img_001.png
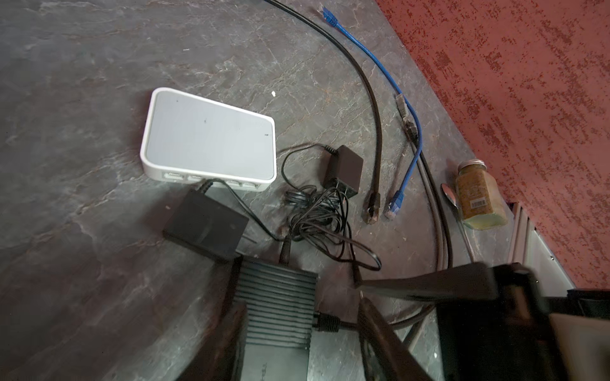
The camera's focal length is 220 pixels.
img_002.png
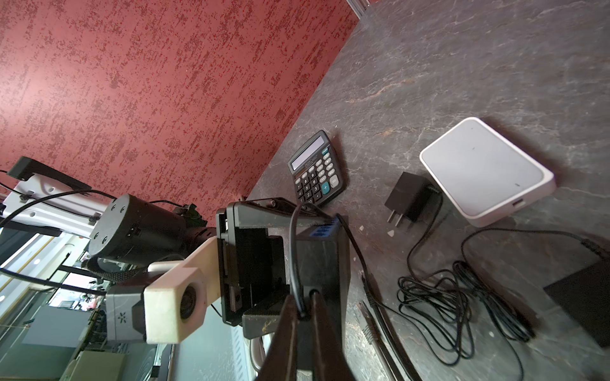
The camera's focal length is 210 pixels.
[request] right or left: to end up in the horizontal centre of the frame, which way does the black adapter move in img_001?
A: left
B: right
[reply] B
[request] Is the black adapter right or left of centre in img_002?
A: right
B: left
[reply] A
